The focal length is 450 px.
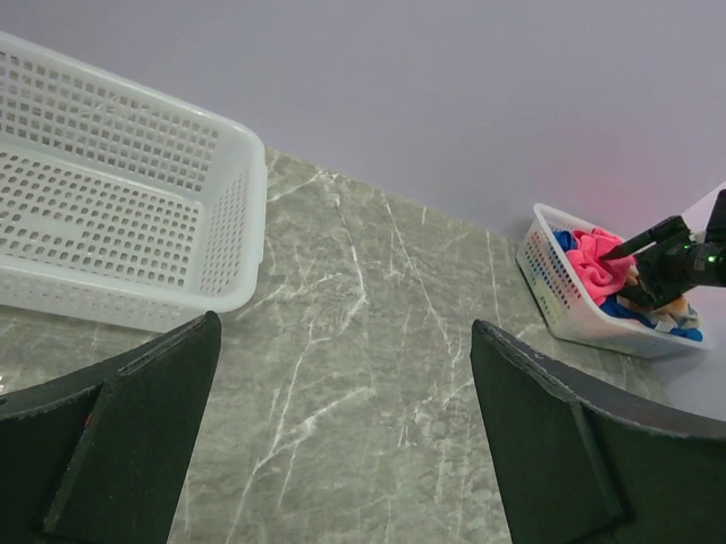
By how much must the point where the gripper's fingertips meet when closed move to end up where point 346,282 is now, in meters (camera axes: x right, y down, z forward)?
(-0.013, -0.007, 0.430)

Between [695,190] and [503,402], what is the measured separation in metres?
0.99

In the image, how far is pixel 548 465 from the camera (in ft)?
0.29

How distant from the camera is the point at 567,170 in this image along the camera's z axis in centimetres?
79.3

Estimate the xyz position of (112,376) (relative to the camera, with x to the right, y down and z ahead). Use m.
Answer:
(-0.051, 0.021, 0.091)

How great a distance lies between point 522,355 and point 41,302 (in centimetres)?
36.8

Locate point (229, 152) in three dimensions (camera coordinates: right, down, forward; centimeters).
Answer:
(-14.9, -13.9, 50.1)

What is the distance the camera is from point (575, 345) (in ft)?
2.49

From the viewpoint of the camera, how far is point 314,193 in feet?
2.21

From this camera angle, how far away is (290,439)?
40.8 cm

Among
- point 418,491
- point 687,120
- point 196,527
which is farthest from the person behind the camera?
point 687,120

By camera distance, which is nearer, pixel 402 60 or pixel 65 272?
pixel 65 272

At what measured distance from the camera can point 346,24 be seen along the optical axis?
576mm

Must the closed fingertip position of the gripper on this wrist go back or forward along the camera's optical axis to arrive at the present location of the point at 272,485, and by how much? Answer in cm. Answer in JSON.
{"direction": "forward", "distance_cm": 22.5}

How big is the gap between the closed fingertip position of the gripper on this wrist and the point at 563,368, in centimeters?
7.1

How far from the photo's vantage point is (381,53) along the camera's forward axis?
0.61 m

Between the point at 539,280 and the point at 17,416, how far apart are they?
79.4cm

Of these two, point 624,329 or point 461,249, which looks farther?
point 461,249

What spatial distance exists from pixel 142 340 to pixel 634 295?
2.366 feet

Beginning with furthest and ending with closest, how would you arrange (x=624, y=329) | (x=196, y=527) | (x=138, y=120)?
(x=624, y=329) → (x=138, y=120) → (x=196, y=527)

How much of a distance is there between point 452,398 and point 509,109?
45.4 centimetres

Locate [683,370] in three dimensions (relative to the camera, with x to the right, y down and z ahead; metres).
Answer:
(0.606, 0.179, 0.826)

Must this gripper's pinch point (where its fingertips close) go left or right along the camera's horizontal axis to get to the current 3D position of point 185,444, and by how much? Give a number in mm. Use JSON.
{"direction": "left", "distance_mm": 43}

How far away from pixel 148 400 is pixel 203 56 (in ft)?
1.99

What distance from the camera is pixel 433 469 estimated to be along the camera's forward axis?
1.514 feet

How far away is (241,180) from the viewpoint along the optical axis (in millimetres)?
480

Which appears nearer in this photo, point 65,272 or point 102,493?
point 102,493
